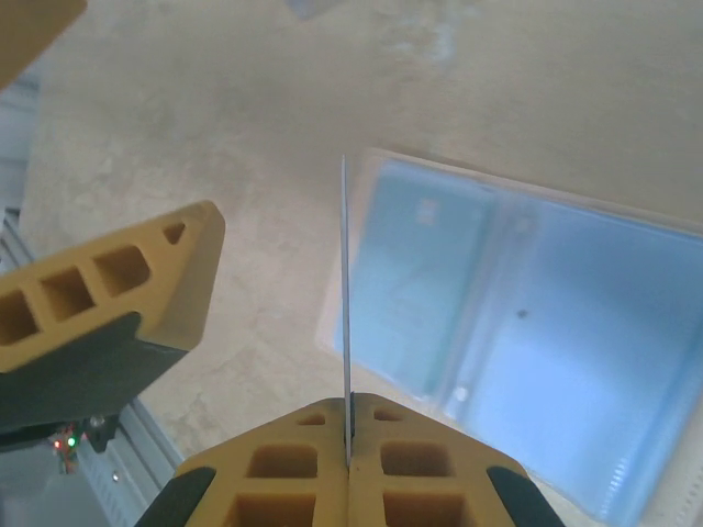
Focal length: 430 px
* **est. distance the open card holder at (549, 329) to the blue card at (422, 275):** 5.6 cm
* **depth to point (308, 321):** 23.9 cm
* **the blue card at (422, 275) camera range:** 19.0 cm
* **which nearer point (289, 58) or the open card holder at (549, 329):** the open card holder at (549, 329)
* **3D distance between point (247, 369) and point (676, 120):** 24.3 cm
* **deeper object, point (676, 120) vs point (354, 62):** point (354, 62)
